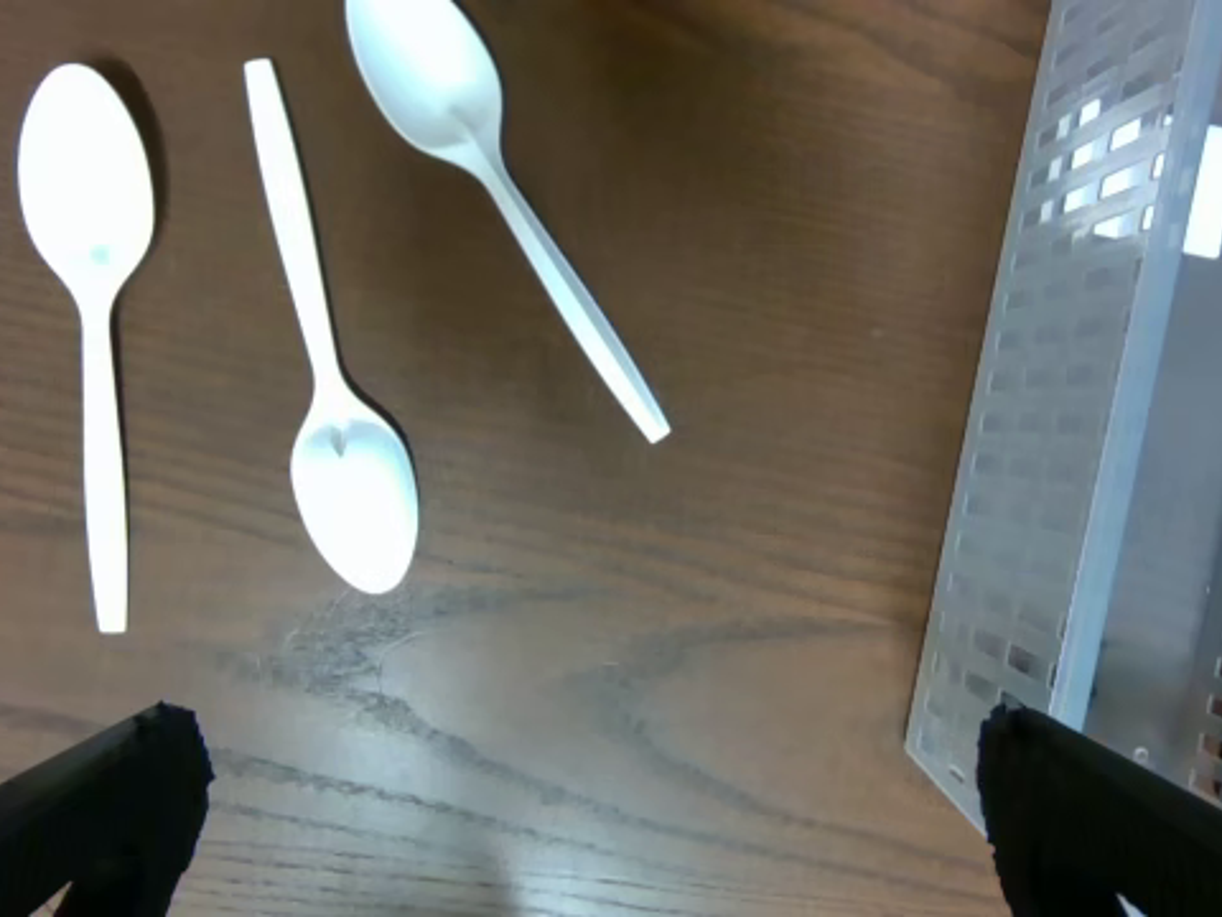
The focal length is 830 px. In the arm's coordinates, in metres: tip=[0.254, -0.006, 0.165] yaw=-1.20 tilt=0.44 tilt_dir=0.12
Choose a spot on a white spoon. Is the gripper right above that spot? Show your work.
White spoon: pixel (416, 42)
Going straight down, the gripper lands at: (517, 545)
Offset right in the picture ~ -0.033 m
Offset up in the picture ~ 0.157 m
Picture right, in the arm's axes = (cos(yaw), sin(yaw)) = (cos(-1.20), sin(-1.20)) = (0.362, -0.932)
Picture up, in the arm's axes = (-sin(yaw), cos(yaw)) = (0.932, 0.362)
Move = offset right * picture right + offset up * picture up = -0.033 * (0.362, -0.932) + 0.157 * (0.932, 0.362) = (0.134, 0.088) m
Target = tip + move = (0.254, -0.006) + (0.134, 0.088) = (0.388, 0.082) m
Length of the move = sqrt(0.134**2 + 0.088**2) = 0.160 m
Lined up (within 0.02 m)? 0.160 >= 0.02, so no
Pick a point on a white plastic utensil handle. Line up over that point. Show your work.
White plastic utensil handle: pixel (105, 454)
Going straight down, the gripper lands at: (517, 545)
Offset right in the picture ~ -0.127 m
Offset up in the picture ~ 0.029 m
Picture right, in the arm's axes = (cos(yaw), sin(yaw)) = (cos(-1.20), sin(-1.20)) = (0.362, -0.932)
Picture up, in the arm's axes = (-sin(yaw), cos(yaw)) = (0.932, 0.362)
Move = offset right * picture right + offset up * picture up = -0.127 * (0.362, -0.932) + 0.029 * (0.932, 0.362) = (-0.019, 0.129) m
Target = tip + move = (0.254, -0.006) + (-0.019, 0.129) = (0.235, 0.123) m
Length of the move = sqrt((-0.019)**2 + 0.129**2) = 0.130 m
Lined up to begin with (within 0.02 m)? 0.130 >= 0.02, so no
